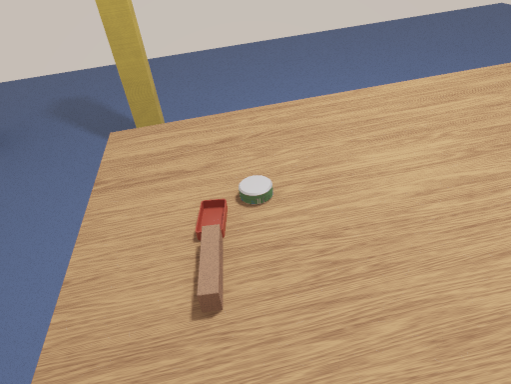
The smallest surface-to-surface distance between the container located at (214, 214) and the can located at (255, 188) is 0.040 m.
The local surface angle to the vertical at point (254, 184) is 90°.
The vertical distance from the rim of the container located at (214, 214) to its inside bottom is 0.022 m.
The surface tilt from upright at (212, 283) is 90°.
